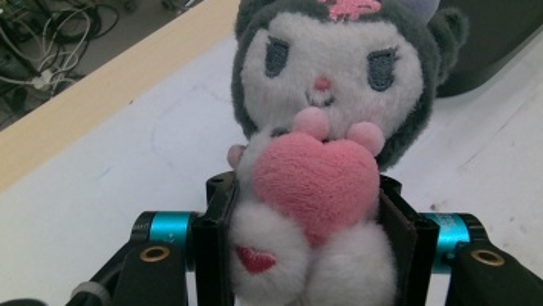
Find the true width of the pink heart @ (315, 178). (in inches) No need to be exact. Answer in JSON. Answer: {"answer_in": 1}
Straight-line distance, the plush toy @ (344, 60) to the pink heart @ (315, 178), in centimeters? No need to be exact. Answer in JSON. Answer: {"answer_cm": 3}
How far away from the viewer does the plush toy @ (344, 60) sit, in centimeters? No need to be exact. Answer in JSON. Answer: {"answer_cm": 8}
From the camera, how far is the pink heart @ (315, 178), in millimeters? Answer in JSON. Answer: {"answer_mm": 66}
